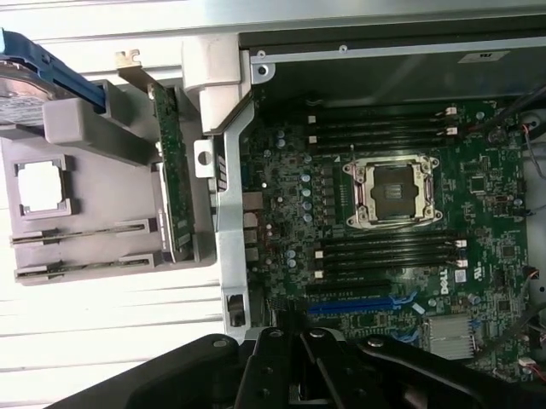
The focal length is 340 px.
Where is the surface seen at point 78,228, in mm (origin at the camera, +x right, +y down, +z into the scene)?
(-210, 22, 362)

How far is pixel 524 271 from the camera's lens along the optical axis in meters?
0.35

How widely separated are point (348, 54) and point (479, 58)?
0.11 m

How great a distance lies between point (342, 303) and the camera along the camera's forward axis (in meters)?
0.35

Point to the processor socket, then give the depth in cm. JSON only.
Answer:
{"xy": [392, 192], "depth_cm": 35.2}

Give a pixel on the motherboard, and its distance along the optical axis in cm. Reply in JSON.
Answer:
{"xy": [503, 247], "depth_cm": 35.7}

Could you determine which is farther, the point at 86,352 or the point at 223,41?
the point at 86,352

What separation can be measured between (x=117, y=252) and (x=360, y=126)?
0.959 feet

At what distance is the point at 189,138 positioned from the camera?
1.191ft

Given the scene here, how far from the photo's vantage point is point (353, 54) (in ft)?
0.68

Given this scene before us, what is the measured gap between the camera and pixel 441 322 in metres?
0.35

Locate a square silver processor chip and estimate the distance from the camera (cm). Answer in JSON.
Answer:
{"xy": [42, 185], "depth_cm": 34.8}

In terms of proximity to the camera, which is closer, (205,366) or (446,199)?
(205,366)

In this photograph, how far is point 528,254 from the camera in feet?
1.19

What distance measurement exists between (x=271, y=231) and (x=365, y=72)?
0.17 meters

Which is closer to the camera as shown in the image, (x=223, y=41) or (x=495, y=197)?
(x=223, y=41)

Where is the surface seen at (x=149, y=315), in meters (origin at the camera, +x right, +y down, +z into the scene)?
(-0.136, 0.119, 0.371)

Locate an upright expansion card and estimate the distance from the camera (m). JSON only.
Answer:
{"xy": [170, 178], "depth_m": 0.294}

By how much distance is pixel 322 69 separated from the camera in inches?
8.99

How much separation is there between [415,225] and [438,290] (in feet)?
0.25

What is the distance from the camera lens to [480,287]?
1.177 ft
